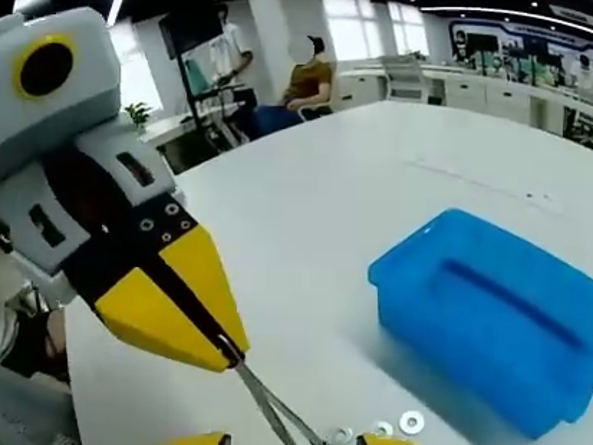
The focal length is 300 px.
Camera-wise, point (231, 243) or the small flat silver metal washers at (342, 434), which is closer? small flat silver metal washers at (342, 434)
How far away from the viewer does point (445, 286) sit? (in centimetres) 23.5
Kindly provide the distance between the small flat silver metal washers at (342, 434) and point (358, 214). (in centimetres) 26.1
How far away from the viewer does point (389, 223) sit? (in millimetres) 340
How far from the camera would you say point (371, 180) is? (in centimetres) 45.0
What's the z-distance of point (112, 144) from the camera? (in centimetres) 11.6
